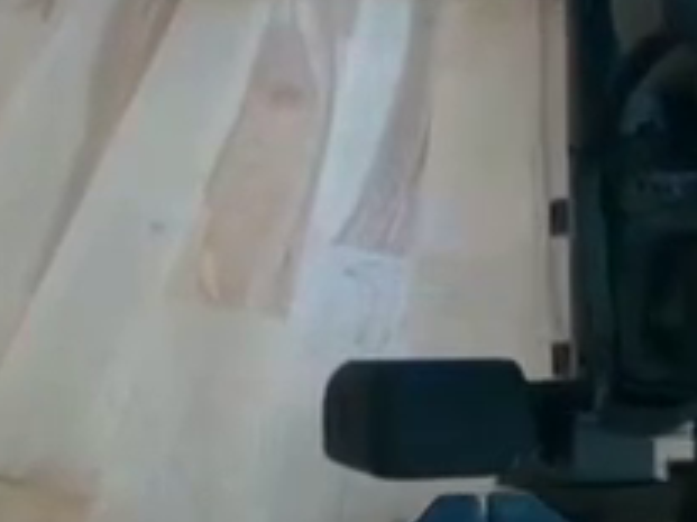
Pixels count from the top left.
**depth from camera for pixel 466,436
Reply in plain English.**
Pixel 466,436 is at a depth of 25.5 cm.

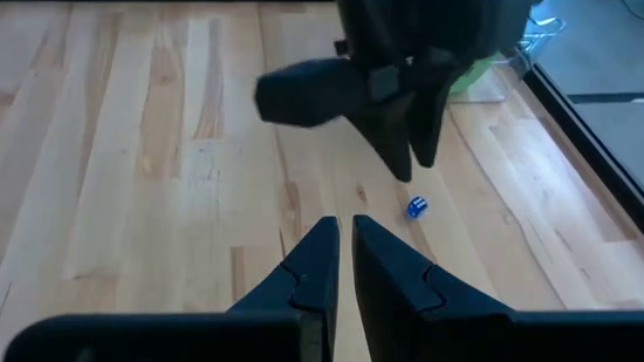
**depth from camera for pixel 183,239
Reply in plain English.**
Pixel 183,239 is at a depth of 32.6 cm.

